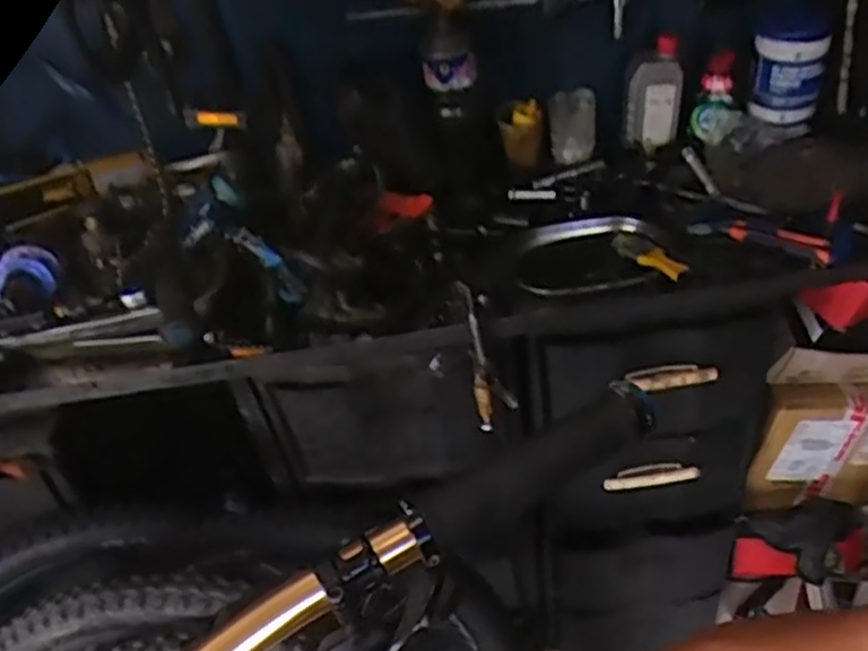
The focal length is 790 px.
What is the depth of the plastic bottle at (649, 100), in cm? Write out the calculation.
Opposite edges: (660, 33), (648, 154)
Physical size ≈ 18.3 cm
Size in pixels = √((660 − 648)² + (154 − 33)²) = 122 px
Distance = focal length × physical size ÷ size in pixels = 790 × 18.3 ÷ 122 = 118.5 cm
